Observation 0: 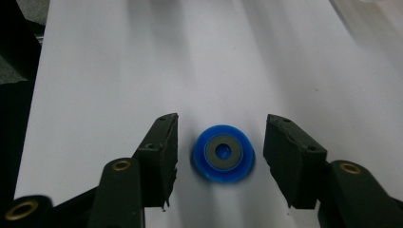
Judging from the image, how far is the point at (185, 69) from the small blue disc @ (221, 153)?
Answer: Approximately 2.3 inches.
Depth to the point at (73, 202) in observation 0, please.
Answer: Approximately 2.2 inches.
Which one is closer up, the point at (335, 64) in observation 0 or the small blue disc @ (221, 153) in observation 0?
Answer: The small blue disc @ (221, 153) in observation 0.
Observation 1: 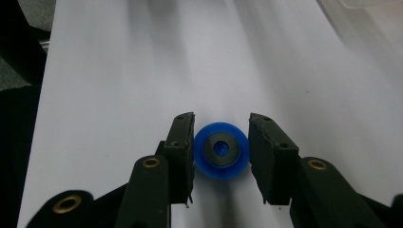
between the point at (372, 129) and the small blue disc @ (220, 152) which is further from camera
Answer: The point at (372, 129).
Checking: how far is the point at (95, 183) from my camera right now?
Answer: Approximately 4.4 inches.
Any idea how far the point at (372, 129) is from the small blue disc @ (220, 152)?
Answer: Approximately 3.9 inches.
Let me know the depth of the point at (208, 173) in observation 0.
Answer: Approximately 3.8 inches.
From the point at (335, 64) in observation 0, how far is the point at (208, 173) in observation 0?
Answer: Approximately 4.2 inches.
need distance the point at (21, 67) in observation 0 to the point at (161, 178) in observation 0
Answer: Approximately 15.3 inches.
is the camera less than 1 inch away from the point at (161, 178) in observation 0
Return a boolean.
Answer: False
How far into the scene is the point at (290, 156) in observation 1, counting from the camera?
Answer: Approximately 2.6 inches.
